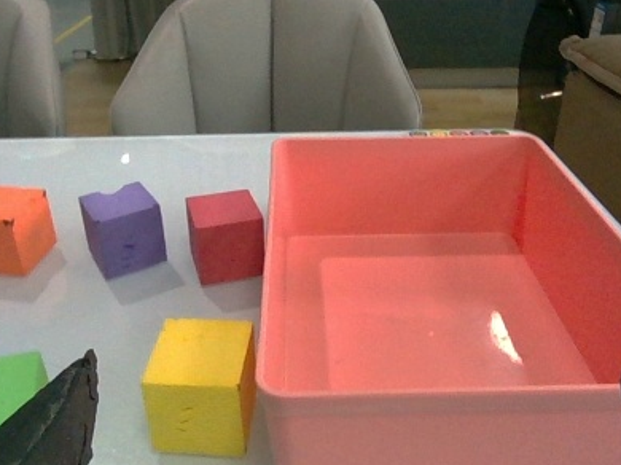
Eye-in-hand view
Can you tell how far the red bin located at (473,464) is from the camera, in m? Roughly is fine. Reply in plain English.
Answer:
Roughly 0.34m.
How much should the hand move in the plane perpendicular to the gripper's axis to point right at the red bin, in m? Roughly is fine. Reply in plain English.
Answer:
The move is 0.09m right and 0.21m down.
